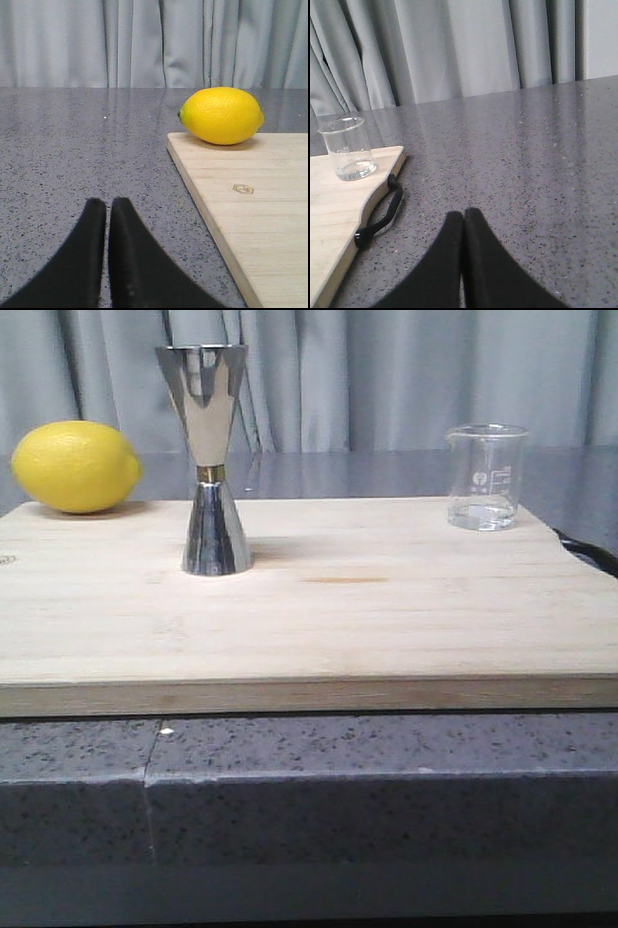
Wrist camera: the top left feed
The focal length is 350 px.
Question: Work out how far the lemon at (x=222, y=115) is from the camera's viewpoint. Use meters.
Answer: The depth is 0.366m.

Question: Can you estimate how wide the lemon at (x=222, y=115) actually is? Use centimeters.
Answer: Just about 6.4cm.

